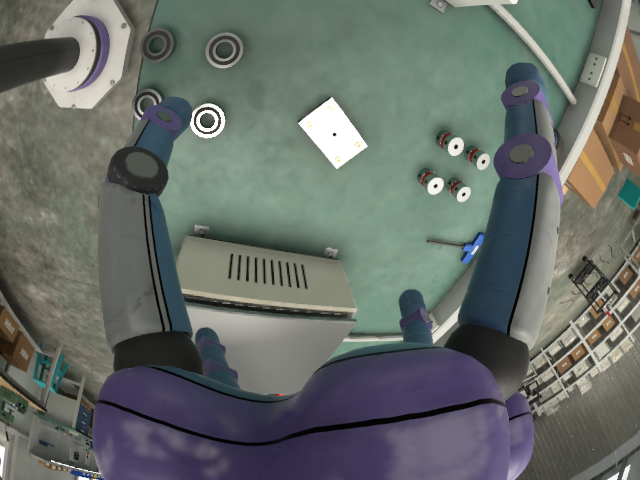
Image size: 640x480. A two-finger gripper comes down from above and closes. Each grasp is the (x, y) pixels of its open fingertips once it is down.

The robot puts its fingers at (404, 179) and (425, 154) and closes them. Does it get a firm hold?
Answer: No

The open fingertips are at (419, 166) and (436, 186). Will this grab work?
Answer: Yes

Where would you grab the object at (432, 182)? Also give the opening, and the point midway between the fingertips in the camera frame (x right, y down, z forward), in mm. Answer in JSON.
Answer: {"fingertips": [[416, 189], [436, 166]], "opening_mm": 48, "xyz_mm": [162, -95, 377]}

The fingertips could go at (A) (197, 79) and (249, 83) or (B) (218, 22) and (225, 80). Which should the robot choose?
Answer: B

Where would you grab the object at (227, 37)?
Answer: [[218, 76], [233, 25]]

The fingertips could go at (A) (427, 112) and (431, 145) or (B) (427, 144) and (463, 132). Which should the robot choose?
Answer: B

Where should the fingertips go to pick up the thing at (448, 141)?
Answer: [[437, 154], [453, 126]]

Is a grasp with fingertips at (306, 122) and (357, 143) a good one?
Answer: No

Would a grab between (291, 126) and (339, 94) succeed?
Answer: Yes

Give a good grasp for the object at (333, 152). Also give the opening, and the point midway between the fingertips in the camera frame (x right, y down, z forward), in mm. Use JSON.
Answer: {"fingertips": [[310, 149], [356, 116]], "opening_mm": 73, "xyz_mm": [17, -135, 318]}

